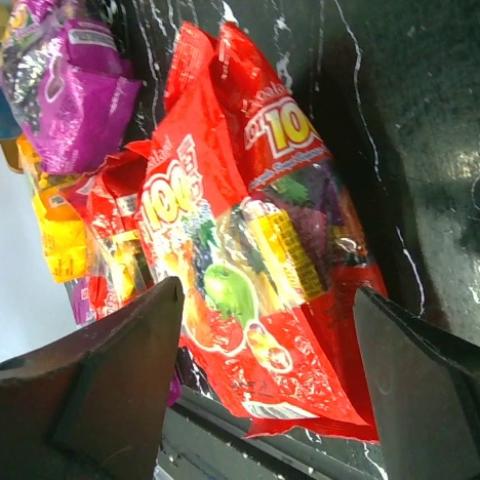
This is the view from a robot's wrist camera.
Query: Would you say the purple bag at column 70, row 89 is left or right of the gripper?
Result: left
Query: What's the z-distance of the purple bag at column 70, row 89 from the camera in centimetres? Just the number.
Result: 30.5
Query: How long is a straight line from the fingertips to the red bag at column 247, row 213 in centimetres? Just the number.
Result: 3.6
